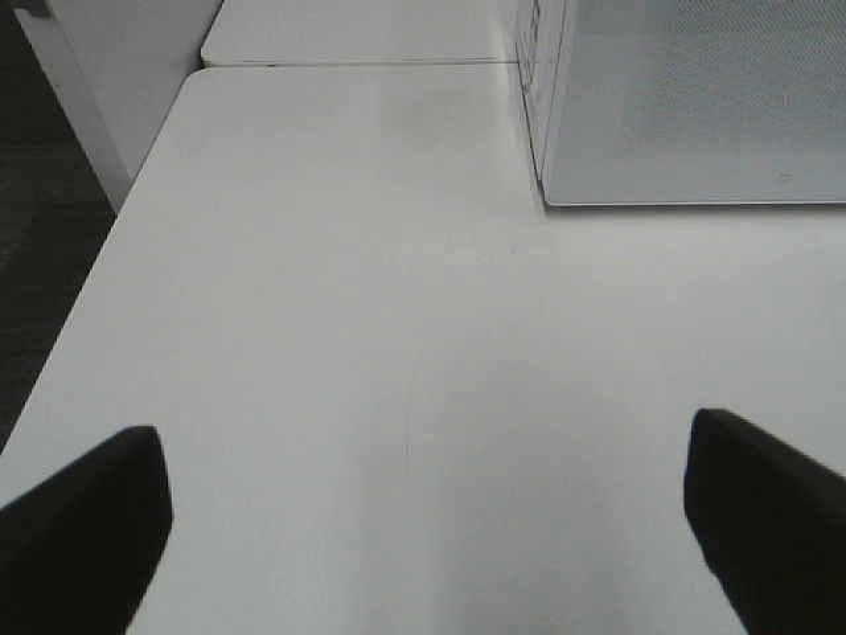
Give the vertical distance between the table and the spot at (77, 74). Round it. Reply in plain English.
Measured up from the table, the spot at (77, 74) is at 10 cm.

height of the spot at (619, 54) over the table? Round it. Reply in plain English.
Measured up from the table, the spot at (619, 54) is at 15 cm.

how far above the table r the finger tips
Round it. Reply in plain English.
To bring its tips level with the table, the hand must descend 24 cm.

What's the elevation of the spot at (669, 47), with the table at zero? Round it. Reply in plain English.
Measured up from the table, the spot at (669, 47) is at 15 cm.

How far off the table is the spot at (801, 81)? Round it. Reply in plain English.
Measured up from the table, the spot at (801, 81) is at 12 cm.

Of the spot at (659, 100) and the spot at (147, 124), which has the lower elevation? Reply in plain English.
Of the spot at (659, 100) and the spot at (147, 124), the spot at (147, 124) is lower.

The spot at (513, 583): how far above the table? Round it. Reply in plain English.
Relative to the table, the height of the spot at (513, 583) is 0 cm.

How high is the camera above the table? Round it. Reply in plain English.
The lens's height over the table is 35 cm.

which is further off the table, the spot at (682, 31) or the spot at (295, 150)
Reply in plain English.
Of the spot at (682, 31) and the spot at (295, 150), the spot at (682, 31) is higher.

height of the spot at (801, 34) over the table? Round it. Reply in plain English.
Relative to the table, the height of the spot at (801, 34) is 15 cm.

